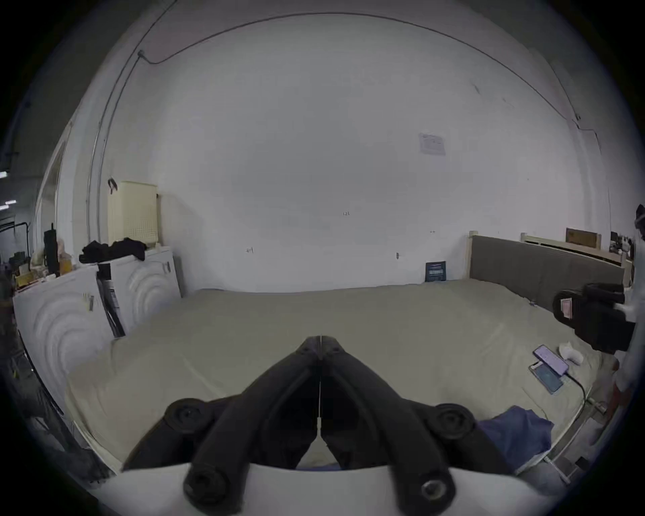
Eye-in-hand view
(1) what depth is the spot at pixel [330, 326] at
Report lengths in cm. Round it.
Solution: 69 cm
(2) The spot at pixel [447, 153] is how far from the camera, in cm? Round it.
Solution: 106 cm
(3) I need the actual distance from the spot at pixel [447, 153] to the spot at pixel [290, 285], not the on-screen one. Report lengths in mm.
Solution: 1483 mm
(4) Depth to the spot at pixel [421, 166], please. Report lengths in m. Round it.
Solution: 1.09 m
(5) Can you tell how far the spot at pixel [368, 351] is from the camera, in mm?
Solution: 528 mm
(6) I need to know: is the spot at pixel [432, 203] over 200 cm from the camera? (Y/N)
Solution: N
